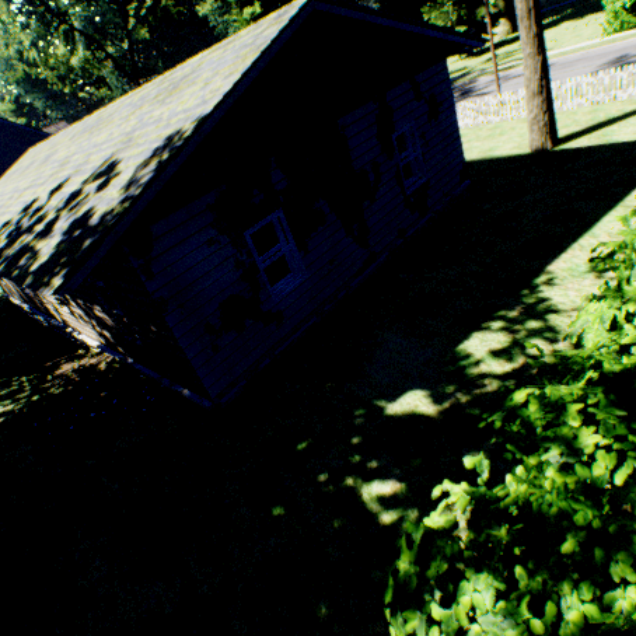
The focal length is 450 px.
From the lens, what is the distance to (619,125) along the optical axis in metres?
16.1

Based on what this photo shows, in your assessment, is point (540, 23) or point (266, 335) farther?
point (540, 23)

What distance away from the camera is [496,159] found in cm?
1750

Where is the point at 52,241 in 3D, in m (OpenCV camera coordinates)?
(-4.45, -1.28, 7.25)

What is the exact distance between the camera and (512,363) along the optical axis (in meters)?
7.05

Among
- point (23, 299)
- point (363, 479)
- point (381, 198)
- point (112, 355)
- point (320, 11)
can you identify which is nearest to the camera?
point (363, 479)

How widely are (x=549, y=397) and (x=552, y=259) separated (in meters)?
6.70

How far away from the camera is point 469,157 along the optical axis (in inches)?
737

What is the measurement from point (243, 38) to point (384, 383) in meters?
7.34

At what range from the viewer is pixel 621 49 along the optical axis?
1004 inches

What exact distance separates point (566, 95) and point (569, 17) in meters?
32.2

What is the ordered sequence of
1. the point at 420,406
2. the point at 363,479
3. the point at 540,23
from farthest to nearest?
1. the point at 540,23
2. the point at 420,406
3. the point at 363,479

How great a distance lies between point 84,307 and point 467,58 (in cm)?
4720

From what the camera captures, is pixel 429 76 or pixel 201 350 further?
pixel 429 76

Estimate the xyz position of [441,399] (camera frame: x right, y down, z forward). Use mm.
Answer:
(1846, 1223, 6897)

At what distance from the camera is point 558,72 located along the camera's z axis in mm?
26147

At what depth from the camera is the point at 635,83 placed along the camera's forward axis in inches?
688

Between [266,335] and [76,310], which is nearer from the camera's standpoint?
[266,335]

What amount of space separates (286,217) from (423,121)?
539cm

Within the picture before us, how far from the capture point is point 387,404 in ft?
23.6

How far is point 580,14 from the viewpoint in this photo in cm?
4278

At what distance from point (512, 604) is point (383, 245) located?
369 inches

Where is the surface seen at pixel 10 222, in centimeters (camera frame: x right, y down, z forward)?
(-799, -249, 1115)
